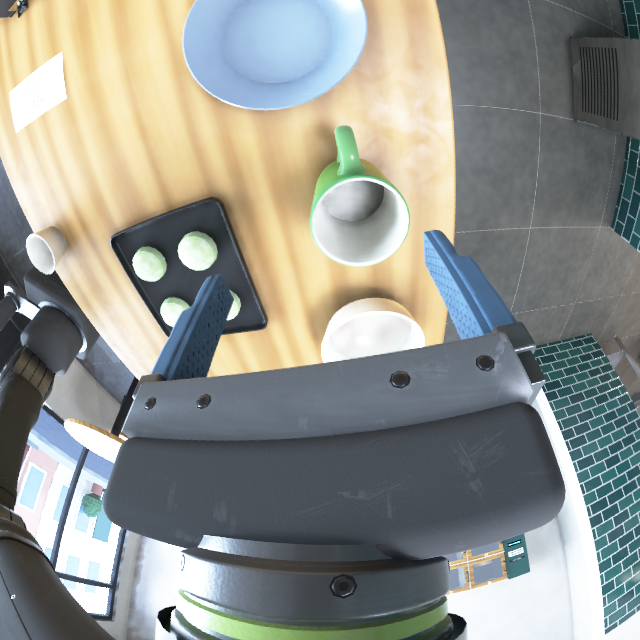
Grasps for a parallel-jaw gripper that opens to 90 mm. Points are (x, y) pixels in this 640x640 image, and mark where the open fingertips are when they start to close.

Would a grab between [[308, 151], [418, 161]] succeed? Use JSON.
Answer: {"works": false, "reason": "slips"}

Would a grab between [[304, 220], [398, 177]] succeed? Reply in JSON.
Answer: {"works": true}

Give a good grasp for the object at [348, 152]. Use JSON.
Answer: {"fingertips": [[308, 188], [392, 179]]}

